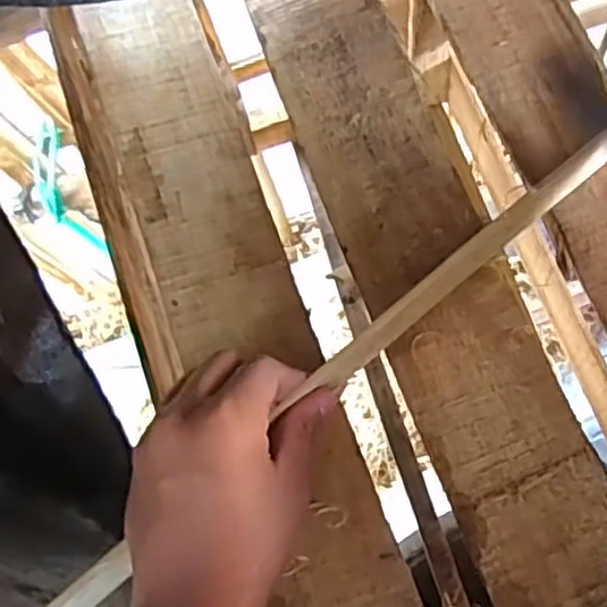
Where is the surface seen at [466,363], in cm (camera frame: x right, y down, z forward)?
(9.6, 3.5, 42.4)

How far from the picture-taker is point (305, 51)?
0.52m

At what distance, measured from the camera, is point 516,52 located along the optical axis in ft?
1.64

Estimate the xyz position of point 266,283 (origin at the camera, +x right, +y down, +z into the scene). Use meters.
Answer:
(-0.017, -0.010, 0.459)

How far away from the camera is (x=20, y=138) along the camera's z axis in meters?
0.92

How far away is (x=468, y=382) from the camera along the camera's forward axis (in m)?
0.42

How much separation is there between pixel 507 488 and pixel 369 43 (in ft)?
1.00

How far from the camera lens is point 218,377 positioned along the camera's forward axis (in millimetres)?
364

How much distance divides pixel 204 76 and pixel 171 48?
0.03 m

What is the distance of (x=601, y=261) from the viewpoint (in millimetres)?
430

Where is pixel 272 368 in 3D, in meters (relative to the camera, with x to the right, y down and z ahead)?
(-0.011, 0.033, 0.379)

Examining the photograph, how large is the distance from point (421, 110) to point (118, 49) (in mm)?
207

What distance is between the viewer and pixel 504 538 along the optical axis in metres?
0.38

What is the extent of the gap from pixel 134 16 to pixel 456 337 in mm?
318

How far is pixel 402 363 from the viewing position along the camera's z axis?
431 millimetres

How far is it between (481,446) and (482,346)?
0.06 m

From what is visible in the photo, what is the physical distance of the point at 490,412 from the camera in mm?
409
